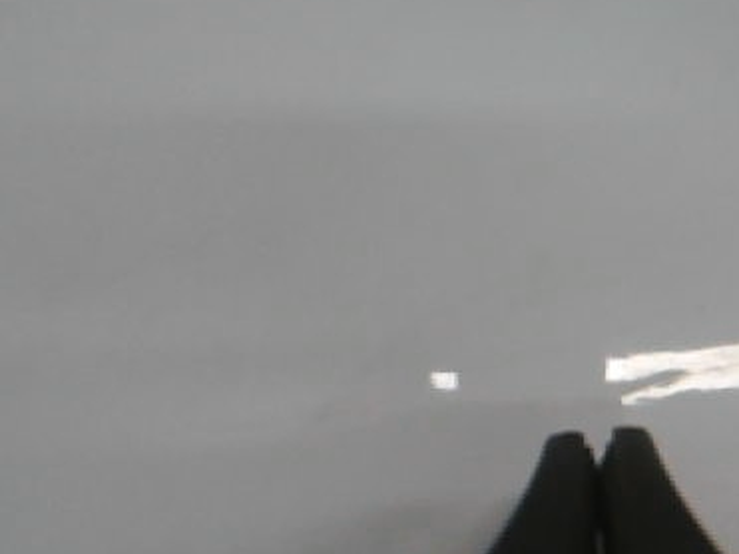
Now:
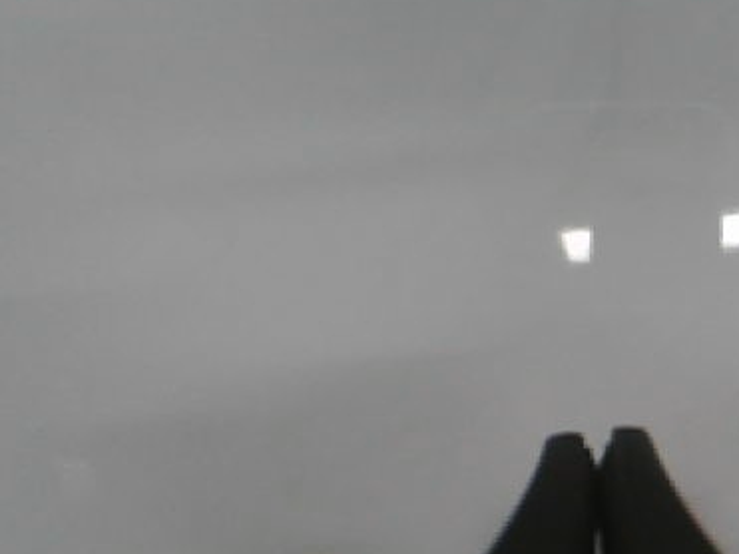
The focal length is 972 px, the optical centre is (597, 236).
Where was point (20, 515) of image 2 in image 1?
out of view
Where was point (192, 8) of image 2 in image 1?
out of view
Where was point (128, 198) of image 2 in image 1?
out of view
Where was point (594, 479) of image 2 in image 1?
on the gripper
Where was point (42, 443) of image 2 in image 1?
out of view
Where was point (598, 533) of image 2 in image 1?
on the gripper
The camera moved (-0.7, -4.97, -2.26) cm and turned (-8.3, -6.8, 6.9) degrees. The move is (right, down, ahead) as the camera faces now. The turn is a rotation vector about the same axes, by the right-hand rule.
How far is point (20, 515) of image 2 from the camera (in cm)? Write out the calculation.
In image 1: out of view, so can't triangulate
Estimated depth ≈ 18.7 cm
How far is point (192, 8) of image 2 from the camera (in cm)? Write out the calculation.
In image 1: out of view, so can't triangulate
Estimated depth ≈ 17.8 cm
